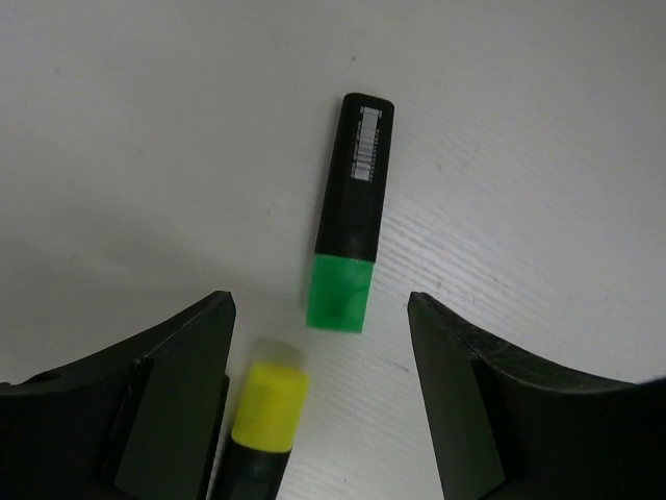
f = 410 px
Relative to where the hand is now, is the yellow cap left or right? Answer: left
What's the camera's distance to the yellow cap? Measure in centimetres. Answer: ~17.1cm
my fingertips and the yellow highlighter: how far apart? Measure in centimetres. Answer: ~7.6cm
